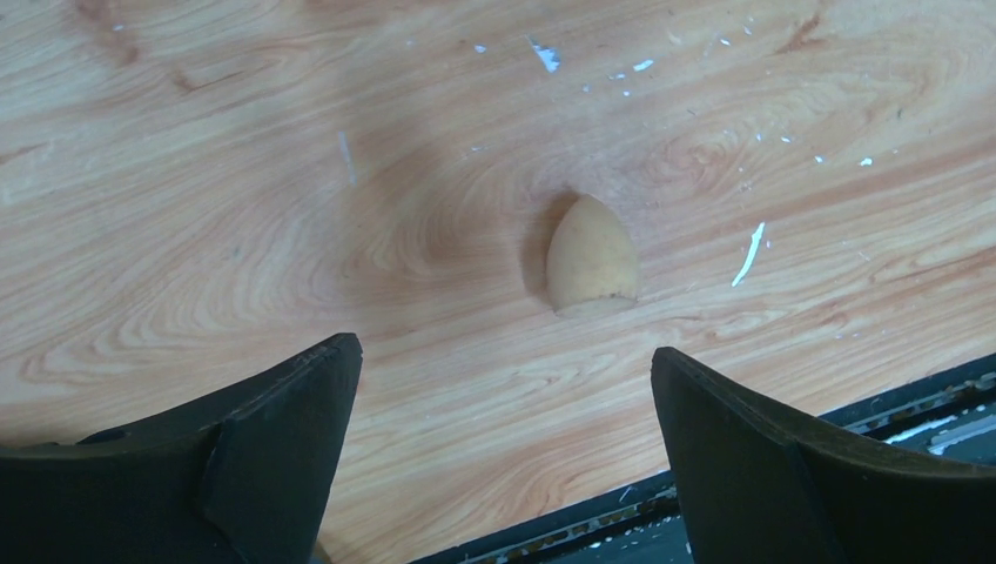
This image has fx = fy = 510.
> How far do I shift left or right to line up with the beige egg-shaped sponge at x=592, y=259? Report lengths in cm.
Looks like 3.4 centimetres right.
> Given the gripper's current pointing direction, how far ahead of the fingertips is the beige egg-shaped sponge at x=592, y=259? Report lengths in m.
Around 0.058 metres to go.
